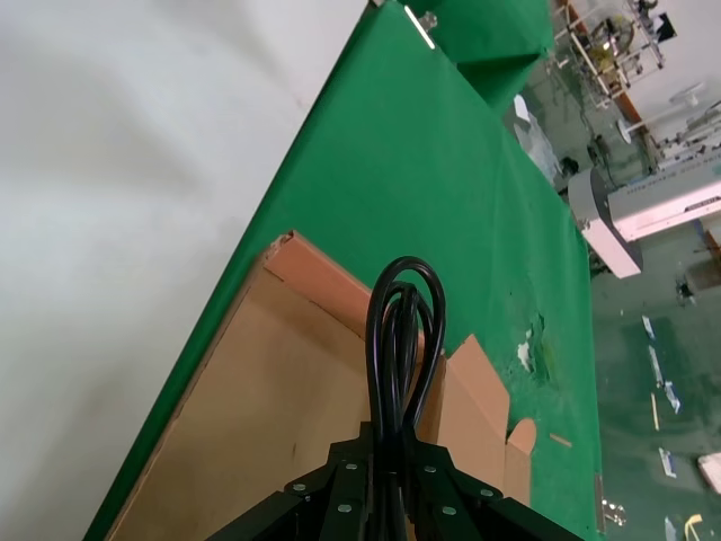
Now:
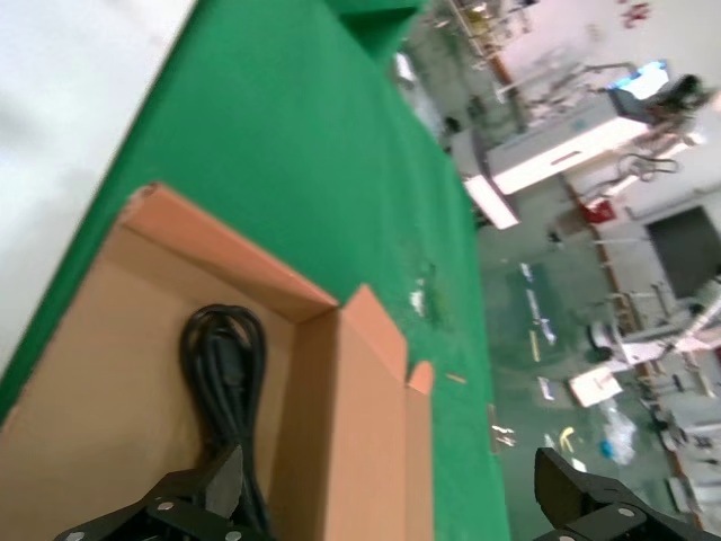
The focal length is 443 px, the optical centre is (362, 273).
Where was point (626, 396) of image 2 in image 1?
out of view
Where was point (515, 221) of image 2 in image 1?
[637, 270]
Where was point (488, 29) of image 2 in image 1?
[615, 66]
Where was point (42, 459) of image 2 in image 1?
[183, 465]
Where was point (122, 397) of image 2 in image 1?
[247, 419]
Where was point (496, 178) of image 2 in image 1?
[617, 223]
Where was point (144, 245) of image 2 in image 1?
[276, 284]
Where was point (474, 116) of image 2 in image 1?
[596, 156]
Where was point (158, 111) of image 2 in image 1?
[296, 164]
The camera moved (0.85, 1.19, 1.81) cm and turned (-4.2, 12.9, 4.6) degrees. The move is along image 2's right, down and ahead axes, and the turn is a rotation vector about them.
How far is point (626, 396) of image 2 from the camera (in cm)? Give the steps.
Same point in image 1: out of view, so can't triangulate
Depth ≈ 524.2 cm
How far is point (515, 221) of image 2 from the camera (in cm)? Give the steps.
Same point in image 1: (637, 270)
Lens distortion: small
Corrected for the turn = (637, 270) rotated by (4.2, -12.9, -4.6) degrees = (513, 223)
Parallax in x = 513 − 515 = -2 px, too small to triangulate
Depth ≈ 310.9 cm
